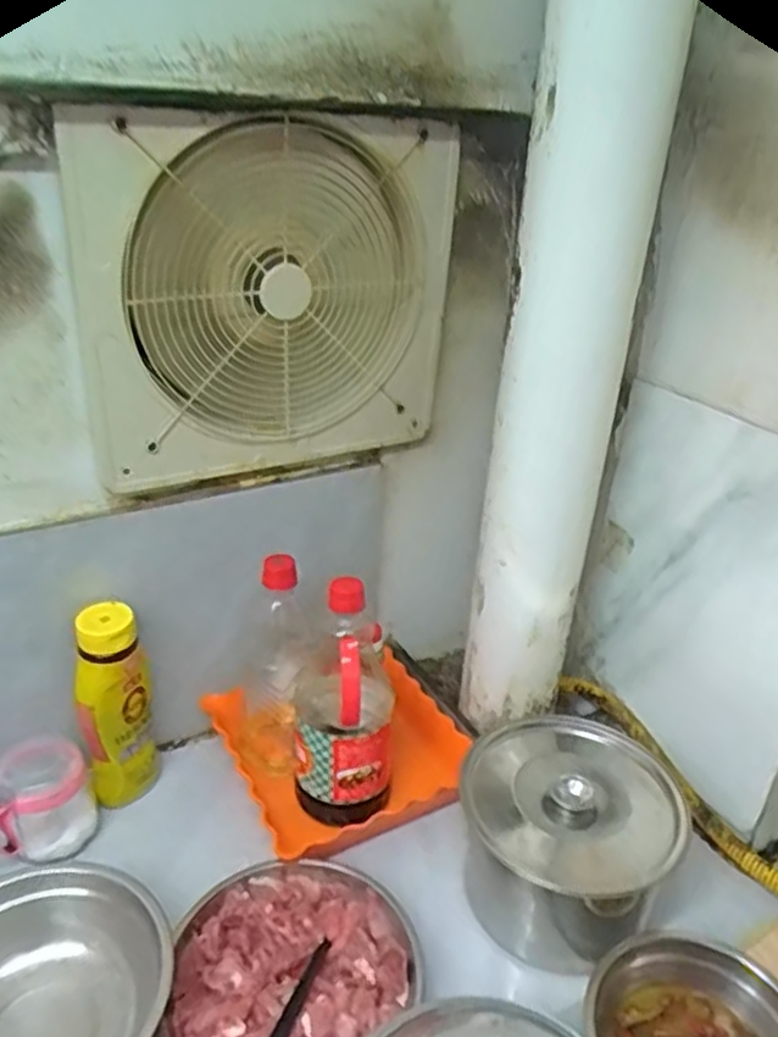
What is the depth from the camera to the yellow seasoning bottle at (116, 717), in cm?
78.7
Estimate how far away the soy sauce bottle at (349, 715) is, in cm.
76.6
